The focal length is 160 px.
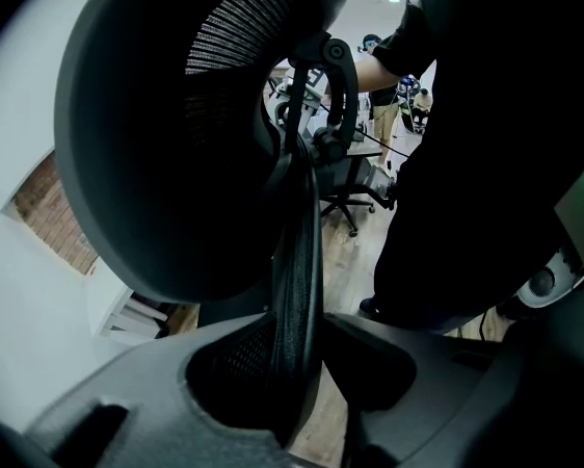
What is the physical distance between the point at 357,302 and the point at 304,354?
3.465ft

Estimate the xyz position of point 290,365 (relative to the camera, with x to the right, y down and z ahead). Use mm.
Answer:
(-2, 88, 87)

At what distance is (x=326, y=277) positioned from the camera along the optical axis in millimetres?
1121

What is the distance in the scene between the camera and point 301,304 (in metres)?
0.102

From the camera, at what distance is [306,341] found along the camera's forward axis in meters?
0.093

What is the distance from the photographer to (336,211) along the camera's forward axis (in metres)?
1.526

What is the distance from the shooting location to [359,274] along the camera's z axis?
1.086 meters

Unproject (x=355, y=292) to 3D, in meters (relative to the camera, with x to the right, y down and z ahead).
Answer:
(0.445, 0.412, 1.008)

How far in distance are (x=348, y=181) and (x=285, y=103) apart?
30.30 inches

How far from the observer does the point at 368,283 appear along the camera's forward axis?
103.1 cm

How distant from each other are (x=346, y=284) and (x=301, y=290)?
42.35 inches

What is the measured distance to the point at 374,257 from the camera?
45.12 inches

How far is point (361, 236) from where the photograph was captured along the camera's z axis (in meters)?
1.292

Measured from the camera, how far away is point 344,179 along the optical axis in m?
0.998

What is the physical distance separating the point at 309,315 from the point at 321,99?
42.0cm

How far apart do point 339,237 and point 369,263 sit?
0.343 metres

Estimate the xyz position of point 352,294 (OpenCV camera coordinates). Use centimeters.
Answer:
(42.1, 42.4, 100.4)
